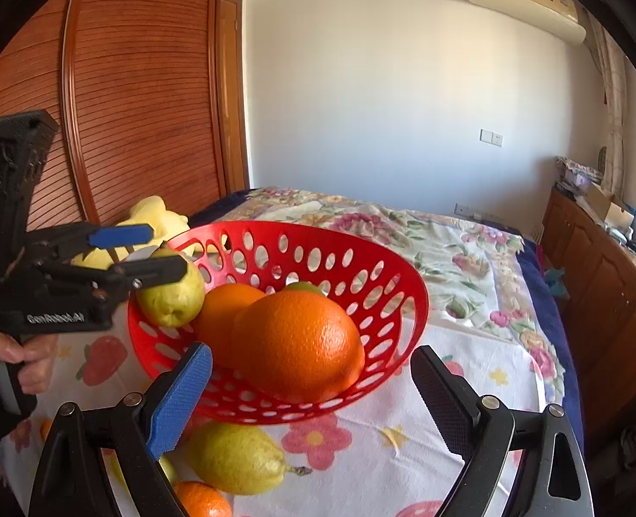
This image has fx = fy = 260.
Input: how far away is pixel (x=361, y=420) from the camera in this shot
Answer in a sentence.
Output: In camera coordinates, pixel (x=361, y=420) has a depth of 19.5 cm.
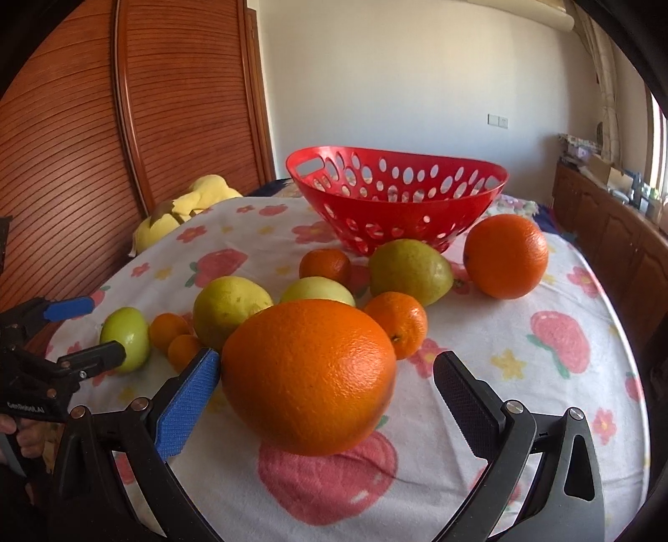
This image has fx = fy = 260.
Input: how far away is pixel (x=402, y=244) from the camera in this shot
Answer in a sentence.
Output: In camera coordinates, pixel (x=402, y=244) has a depth of 19.0 cm.
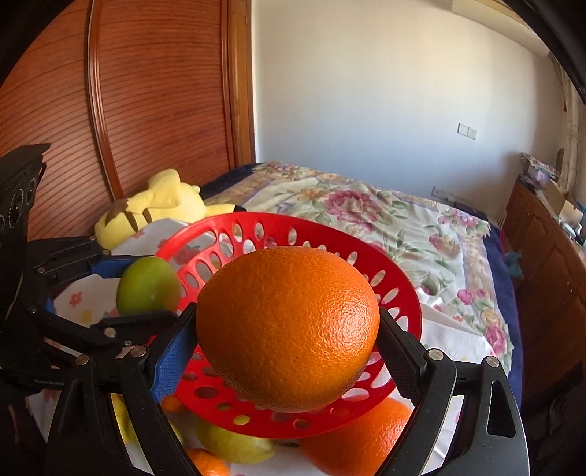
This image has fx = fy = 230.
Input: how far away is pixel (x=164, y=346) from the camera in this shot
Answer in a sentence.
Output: In camera coordinates, pixel (x=164, y=346) has a depth of 7.1 cm.
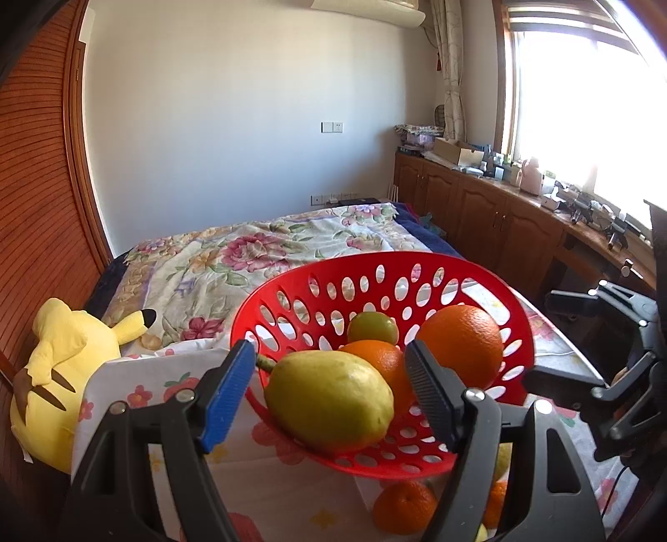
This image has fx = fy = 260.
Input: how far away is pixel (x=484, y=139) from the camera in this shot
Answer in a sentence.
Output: In camera coordinates, pixel (x=484, y=139) has a depth of 147.6 cm.
